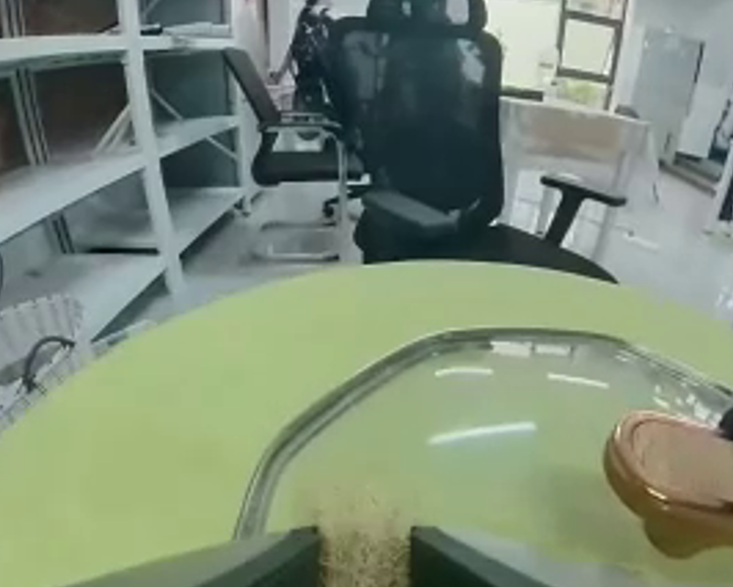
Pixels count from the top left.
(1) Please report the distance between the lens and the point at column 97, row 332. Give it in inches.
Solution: 48.5
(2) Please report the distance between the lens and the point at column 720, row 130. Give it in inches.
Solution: 184.1
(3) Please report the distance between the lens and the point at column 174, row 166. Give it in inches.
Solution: 99.1
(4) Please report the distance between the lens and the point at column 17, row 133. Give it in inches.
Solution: 55.8
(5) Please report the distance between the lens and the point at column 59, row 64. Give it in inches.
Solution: 61.3
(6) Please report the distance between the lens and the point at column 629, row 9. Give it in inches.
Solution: 183.5
